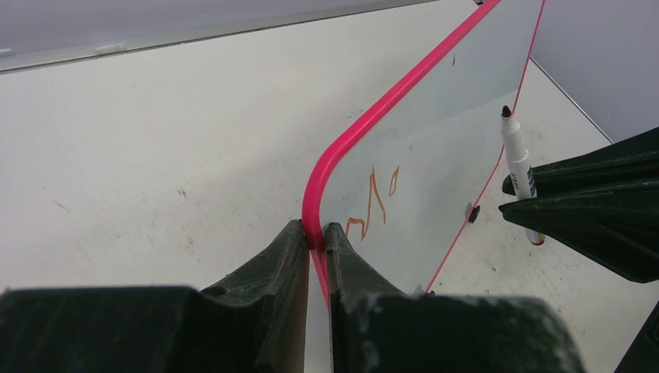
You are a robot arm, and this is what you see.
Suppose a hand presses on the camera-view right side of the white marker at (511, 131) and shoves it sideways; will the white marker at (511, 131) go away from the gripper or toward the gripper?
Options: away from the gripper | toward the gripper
toward the gripper
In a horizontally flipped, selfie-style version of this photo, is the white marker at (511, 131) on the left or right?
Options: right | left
left
